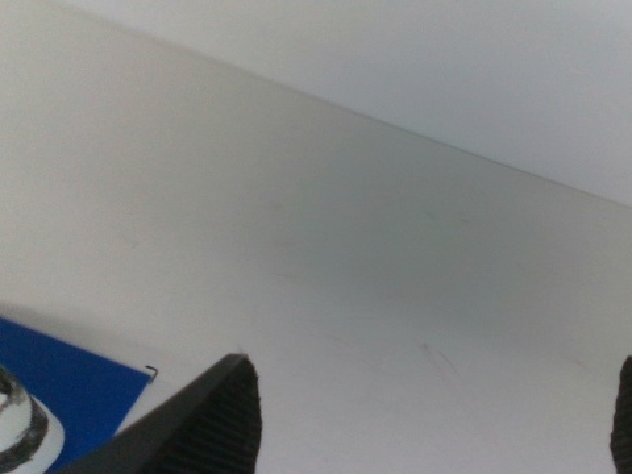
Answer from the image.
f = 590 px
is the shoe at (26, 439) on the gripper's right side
No
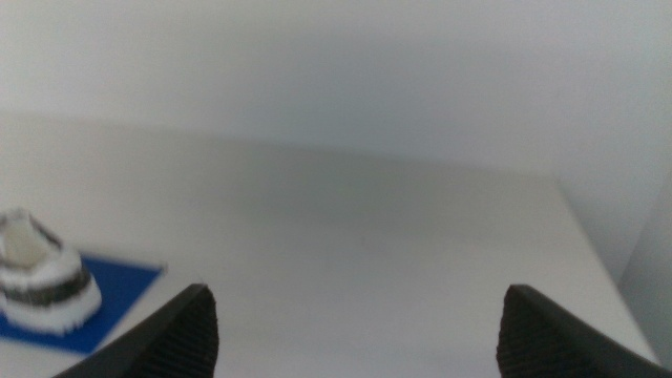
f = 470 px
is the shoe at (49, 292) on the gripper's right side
No
